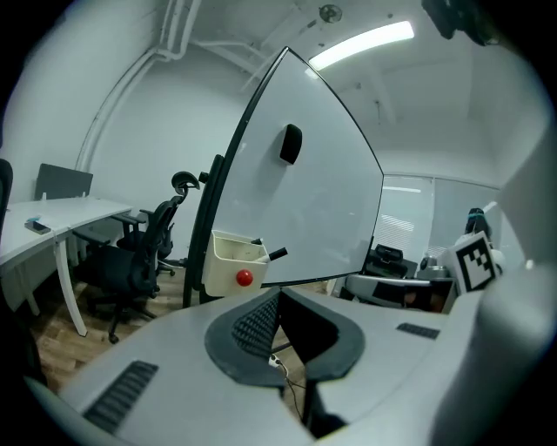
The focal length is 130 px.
Distance of the spot at [238, 273] from the lens?
About 225 mm.
Is the spot at [385, 183] nearer to the camera than the spot at [177, 127], or the other way round?
That's the spot at [177, 127].
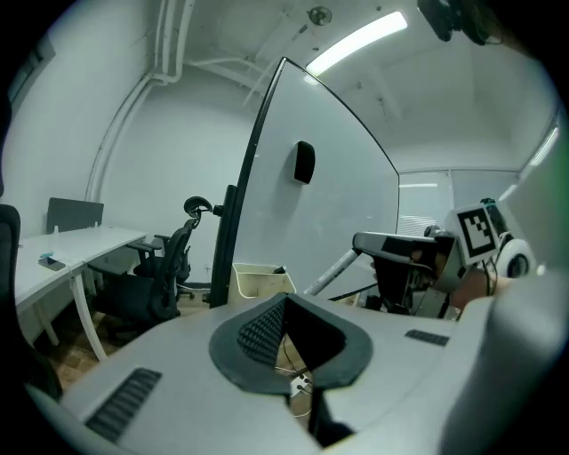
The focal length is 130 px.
Distance of the spot at [397, 257] from the lens?
About 129 mm.
Is the spot at [185, 171] nearer to the camera than the spot at [205, 275], or the other way round?
That's the spot at [185, 171].
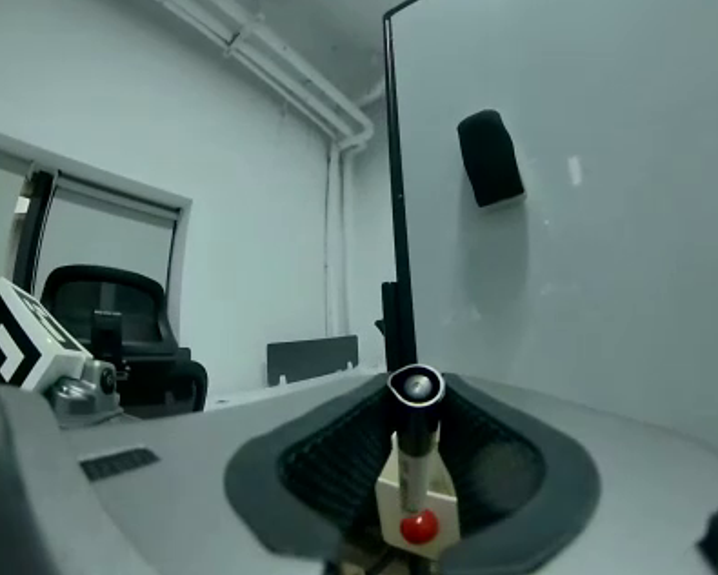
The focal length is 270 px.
Distance of the spot at [629, 386] from the lens?
About 173 mm.
Is the spot at [575, 204] nearer to the camera than the spot at [193, 322], or the other way round?
That's the spot at [575, 204].
